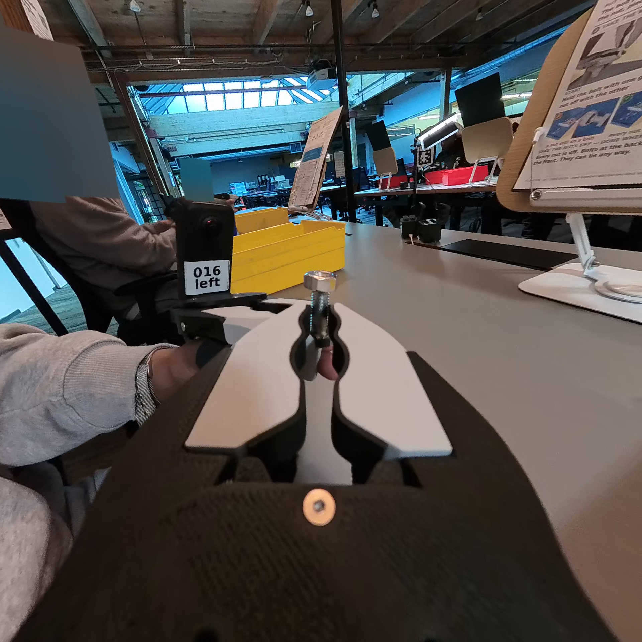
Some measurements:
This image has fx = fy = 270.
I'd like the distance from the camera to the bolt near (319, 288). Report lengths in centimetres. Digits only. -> 13.2
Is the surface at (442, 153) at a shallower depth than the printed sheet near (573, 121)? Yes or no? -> No
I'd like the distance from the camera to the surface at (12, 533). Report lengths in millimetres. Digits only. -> 191
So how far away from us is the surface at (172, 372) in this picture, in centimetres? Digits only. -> 23.5
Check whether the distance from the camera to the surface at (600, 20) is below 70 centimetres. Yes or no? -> Yes
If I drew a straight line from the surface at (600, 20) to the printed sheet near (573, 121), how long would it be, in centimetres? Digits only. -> 11.4
